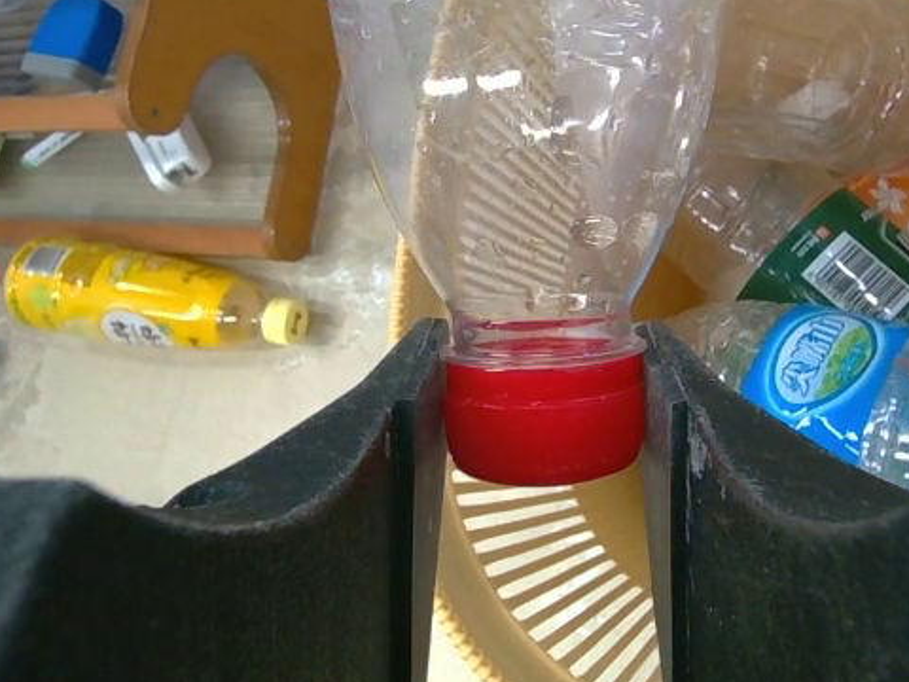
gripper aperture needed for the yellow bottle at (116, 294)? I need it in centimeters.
6.1
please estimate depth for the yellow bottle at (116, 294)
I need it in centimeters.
54.2
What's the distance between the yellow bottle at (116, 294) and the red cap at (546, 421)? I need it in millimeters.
513
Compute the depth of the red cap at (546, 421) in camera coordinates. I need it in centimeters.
11.9
